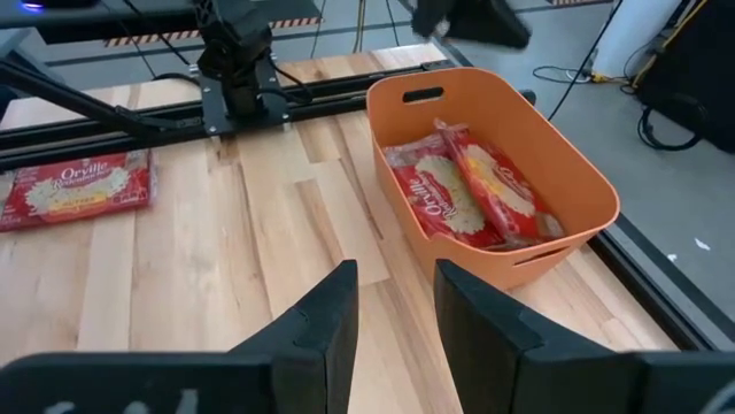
gripper approach offset of the orange basket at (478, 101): 17 inches.
Euclidean distance to the red popcorn bag at (445, 207) from fingertips: 12 inches.
finger alignment to the orange basket: Right: 6 inches, then up: 1 inch.
